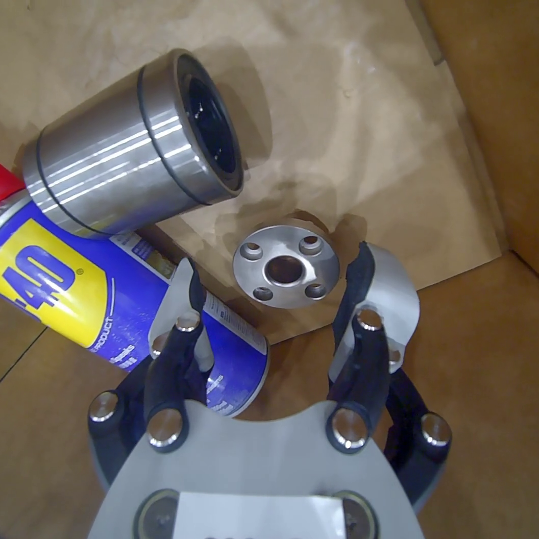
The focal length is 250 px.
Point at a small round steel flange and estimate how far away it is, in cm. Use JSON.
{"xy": [285, 266], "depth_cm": 13.7}
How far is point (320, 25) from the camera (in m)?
0.090
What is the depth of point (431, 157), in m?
0.112
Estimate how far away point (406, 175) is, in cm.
11.8
